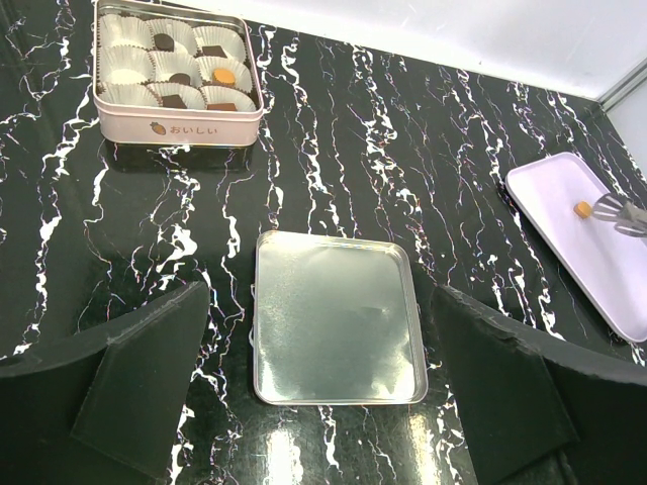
Question: Check: the pink tin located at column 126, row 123 lies to the left of the end effector?
Answer: Yes.

Question: Suppose you drive the end effector forward by 200mm. Would you still come up short of the pink tin?
Answer: Yes.

Question: Forward gap along the gripper's pointing direction between gripper tips and the chocolate located at column 174, row 98? Give it in millimeters. No need to be exact.
Answer: The along-axis distance from the fingertips to the chocolate located at column 174, row 98 works out to 361mm.

Question: Which side would I find the chocolate located at column 174, row 98 on relative to my fingers, left or right?
Answer: With the gripper as reference, the chocolate located at column 174, row 98 sits to the left.

